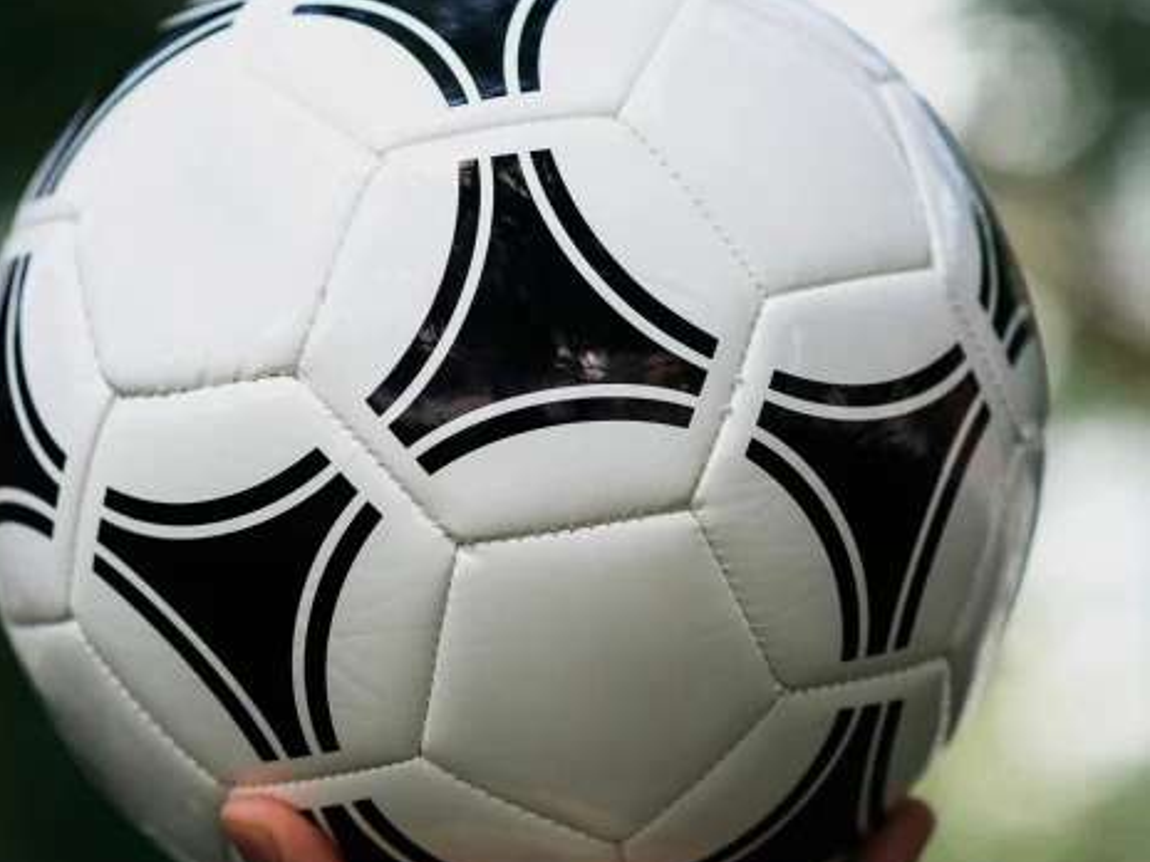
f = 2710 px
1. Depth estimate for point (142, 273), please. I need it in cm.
approx. 55.2 cm
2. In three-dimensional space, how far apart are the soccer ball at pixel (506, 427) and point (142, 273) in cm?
approx. 8.4 cm
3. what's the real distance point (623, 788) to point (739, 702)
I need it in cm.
approx. 3.0 cm
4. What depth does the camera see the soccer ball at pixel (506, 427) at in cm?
approx. 52.7 cm
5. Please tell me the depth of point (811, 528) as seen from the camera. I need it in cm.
approx. 54.5 cm
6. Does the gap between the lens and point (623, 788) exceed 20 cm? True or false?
true
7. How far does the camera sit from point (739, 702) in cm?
approx. 54.8 cm
